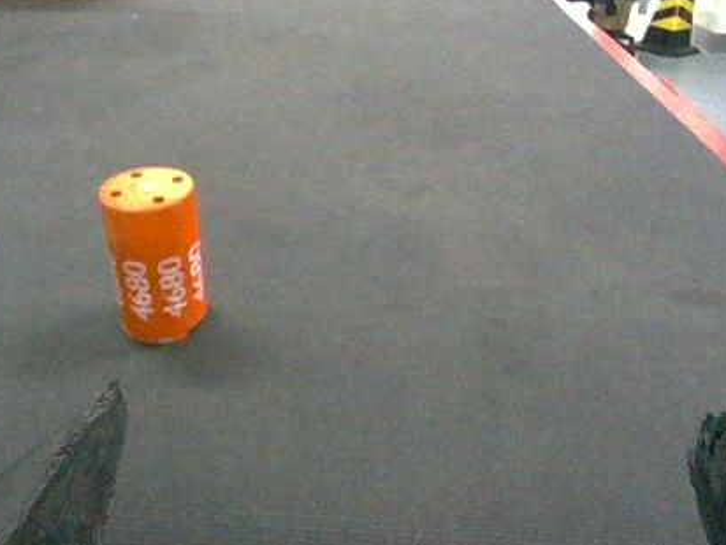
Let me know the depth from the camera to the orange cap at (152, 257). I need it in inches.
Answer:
13.1 in
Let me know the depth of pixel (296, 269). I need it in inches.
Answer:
16.9 in
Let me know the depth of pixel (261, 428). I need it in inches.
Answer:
12.4 in
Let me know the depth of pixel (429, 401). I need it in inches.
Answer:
13.2 in
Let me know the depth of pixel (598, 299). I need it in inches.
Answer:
16.5 in
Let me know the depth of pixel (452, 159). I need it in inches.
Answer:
23.6 in
